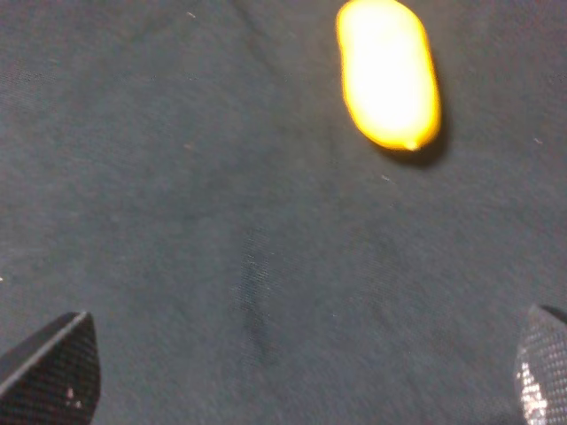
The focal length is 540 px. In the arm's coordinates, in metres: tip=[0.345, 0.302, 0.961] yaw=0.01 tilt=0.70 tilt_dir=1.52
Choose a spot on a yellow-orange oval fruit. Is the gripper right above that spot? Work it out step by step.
Yellow-orange oval fruit: pixel (389, 76)
Spot straight below the gripper: (275, 367)
Error right in the image ≈ 0.073 m
Error up in the image ≈ 0.181 m
Image right, in the arm's axes = (cos(yaw), sin(yaw)) = (cos(0.01), sin(0.01)) = (1.000, 0.010)
Image up, in the arm's axes = (-sin(yaw), cos(yaw)) = (-0.010, 1.000)
Move = error right × image right + error up × image up = 0.073 × (1.000, 0.010) + 0.181 × (-0.010, 1.000) = (0.071, 0.182) m
Goal = tip + move = (0.345, 0.302) + (0.071, 0.182) = (0.416, 0.484) m
Distance to move = √(0.071² + 0.182²) = 0.195 m
Lined up (within 0.02 m)? 0.195 ≥ 0.02, so no
